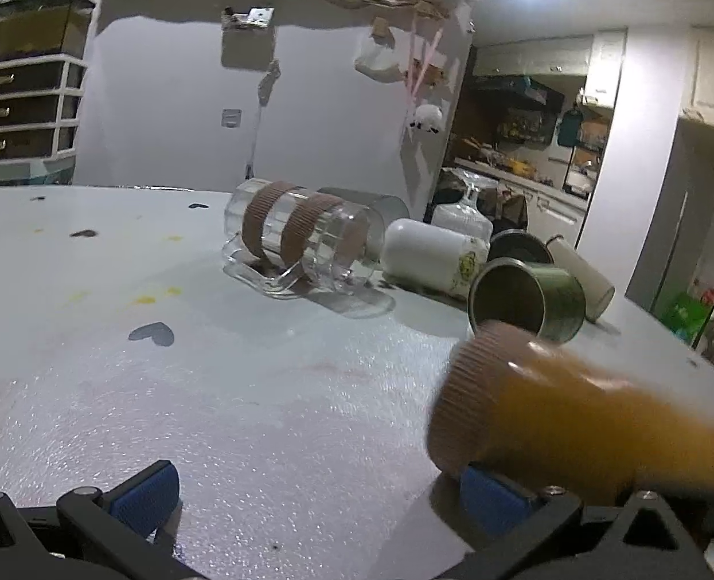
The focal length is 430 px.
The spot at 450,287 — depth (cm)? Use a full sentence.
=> The distance between the lens and the spot at 450,287 is 39.7cm.
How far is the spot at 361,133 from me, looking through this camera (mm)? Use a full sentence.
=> From the lens, the spot at 361,133 is about 1243mm away.
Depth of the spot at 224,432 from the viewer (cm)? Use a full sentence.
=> The spot at 224,432 lies at roughly 17.1cm from the camera.
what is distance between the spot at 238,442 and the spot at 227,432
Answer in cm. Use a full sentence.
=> The estimated distance from the spot at 227,432 to the spot at 238,442 is 0.8cm.
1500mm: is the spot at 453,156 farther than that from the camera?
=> yes
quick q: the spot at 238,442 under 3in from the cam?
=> no
